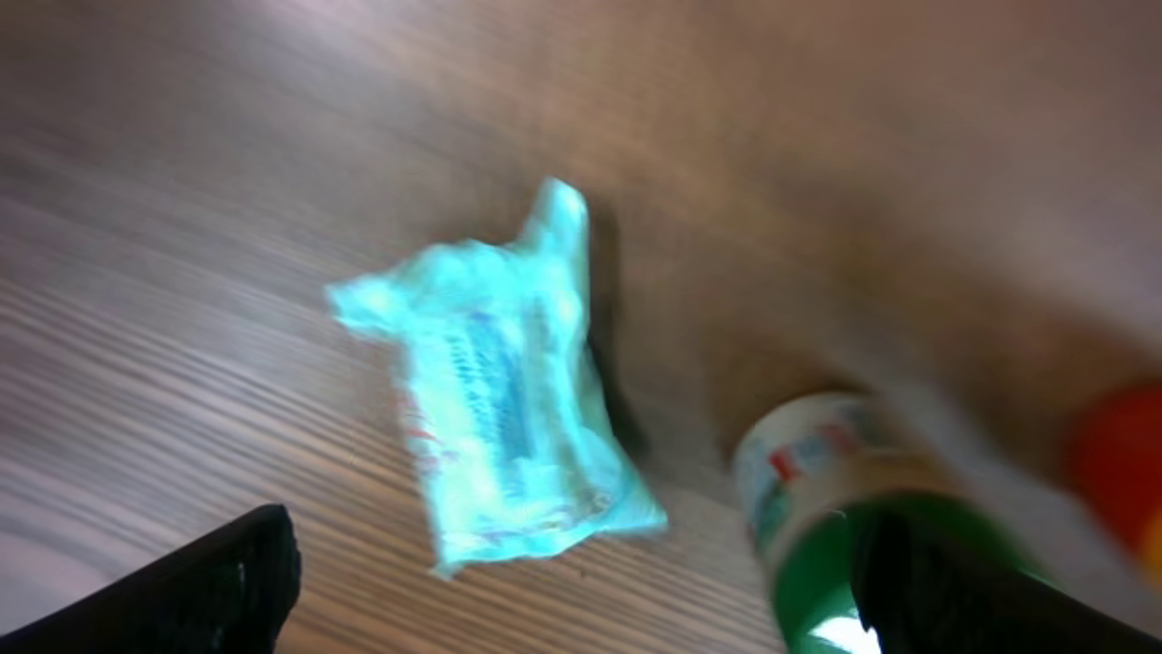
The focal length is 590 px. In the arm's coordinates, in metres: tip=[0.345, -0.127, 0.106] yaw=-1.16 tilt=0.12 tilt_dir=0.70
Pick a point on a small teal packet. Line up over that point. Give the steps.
Small teal packet: pixel (531, 482)
Where the gripper would land: (590, 339)
Offset right in the image ≈ -0.018 m
Offset up in the image ≈ -0.050 m
Image right, in the arm's axes = (cos(yaw), sin(yaw)) = (cos(-1.16), sin(-1.16)) = (0.399, -0.917)
Image up, in the arm's axes = (-sin(yaw), cos(yaw)) = (0.917, 0.399)
Move = offset right * image right + offset up * image up = -0.018 * (0.399, -0.917) + (-0.050) * (0.917, 0.399) = (-0.053, -0.003) m
Goal = tip + move = (0.345, -0.127) + (-0.053, -0.003) = (0.292, -0.130) m
Distance to move = sqrt((-0.053)^2 + (-0.003)^2) = 0.053 m
Already lined up (within 0.02 m)? 0.053 >= 0.02, so no
